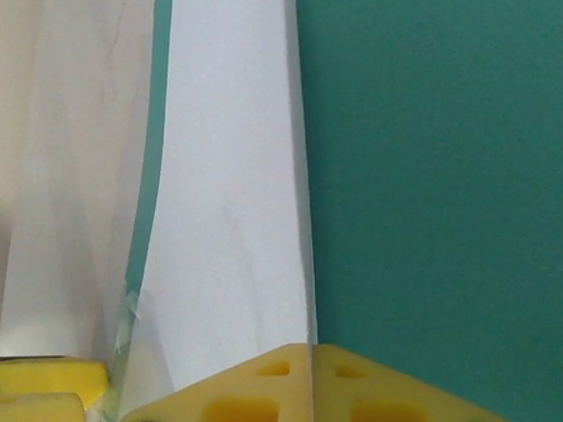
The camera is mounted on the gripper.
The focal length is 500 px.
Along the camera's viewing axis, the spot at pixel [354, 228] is 14.5 cm out.
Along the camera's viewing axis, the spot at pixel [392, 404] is 7.1 cm out.
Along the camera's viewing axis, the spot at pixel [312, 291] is 15.6 cm out.
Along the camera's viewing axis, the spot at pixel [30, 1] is 50.6 cm out.
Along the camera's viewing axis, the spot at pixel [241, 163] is 18.9 cm out.
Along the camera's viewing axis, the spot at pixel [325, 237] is 15.4 cm out.
